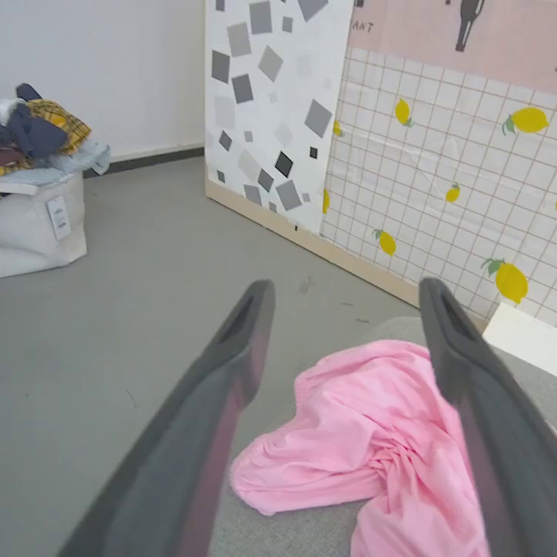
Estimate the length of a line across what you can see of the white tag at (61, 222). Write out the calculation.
Real size ≈ 10.5 cm
Edge pixels: (54, 199), (65, 236)
Size in the image = √((65 - 54)² + (236 - 199)²) = 39 px
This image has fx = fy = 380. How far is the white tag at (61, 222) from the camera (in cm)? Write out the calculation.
Distance from the camera = focal length × real size / size in the image = 380 × 10.5 / 39 = 102.3 cm
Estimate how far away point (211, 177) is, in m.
1.43
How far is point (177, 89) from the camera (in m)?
1.64
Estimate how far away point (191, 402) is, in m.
0.07
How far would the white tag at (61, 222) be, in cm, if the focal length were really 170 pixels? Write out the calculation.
Distance from the camera = focal length × real size / size in the image = 170 × 10.5 / 39 = 45.8 cm
